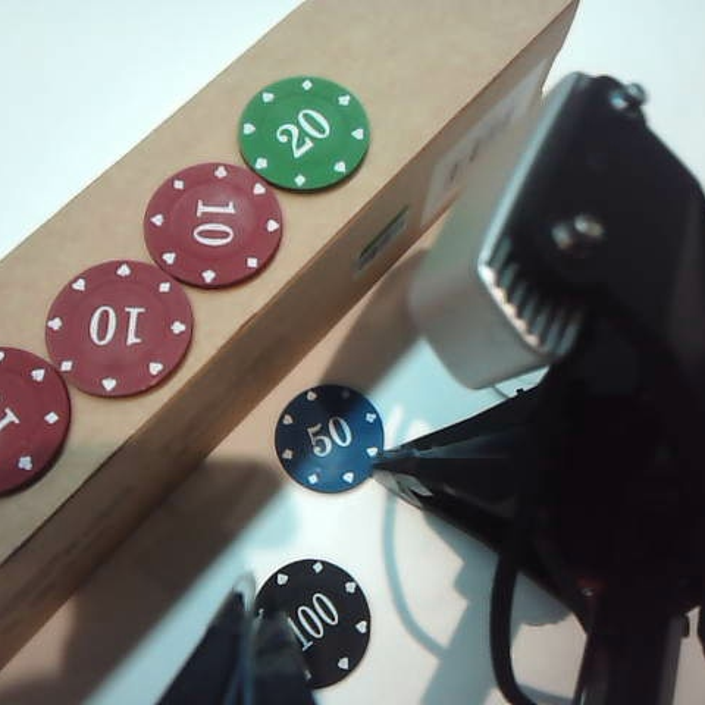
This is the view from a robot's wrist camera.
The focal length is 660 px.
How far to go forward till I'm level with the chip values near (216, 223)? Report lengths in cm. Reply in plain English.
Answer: The forward distance from the fingertips along the approach axis to the chip values near (216, 223) is 11.4 centimeters.
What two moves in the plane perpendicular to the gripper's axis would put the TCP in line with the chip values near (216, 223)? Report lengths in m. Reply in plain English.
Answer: To center the chip values near (216, 223) on the tool axis, the gripper moves 0.019 meters left and 0.021 meters up.
